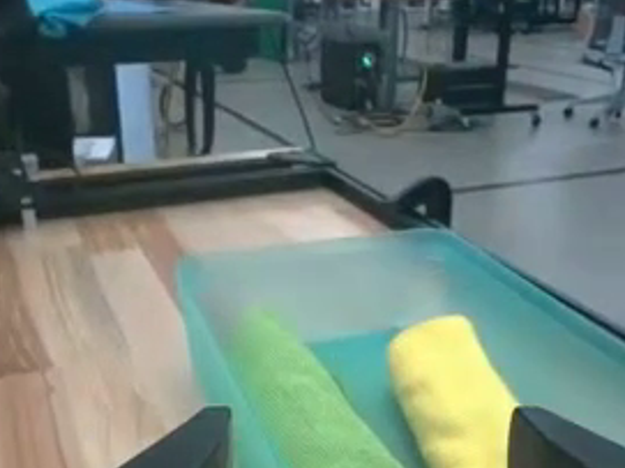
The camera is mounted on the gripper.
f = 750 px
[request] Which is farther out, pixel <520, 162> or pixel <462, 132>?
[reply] Pixel <462, 132>.
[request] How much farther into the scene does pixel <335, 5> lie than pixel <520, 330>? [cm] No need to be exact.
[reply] 440cm.
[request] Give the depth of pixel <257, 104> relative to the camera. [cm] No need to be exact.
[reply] 509cm.
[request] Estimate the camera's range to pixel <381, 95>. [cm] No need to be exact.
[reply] 510cm.
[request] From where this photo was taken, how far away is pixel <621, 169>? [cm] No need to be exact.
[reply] 429cm.
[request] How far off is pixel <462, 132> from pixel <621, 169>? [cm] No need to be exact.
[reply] 110cm.
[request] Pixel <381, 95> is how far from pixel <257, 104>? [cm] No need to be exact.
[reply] 83cm.
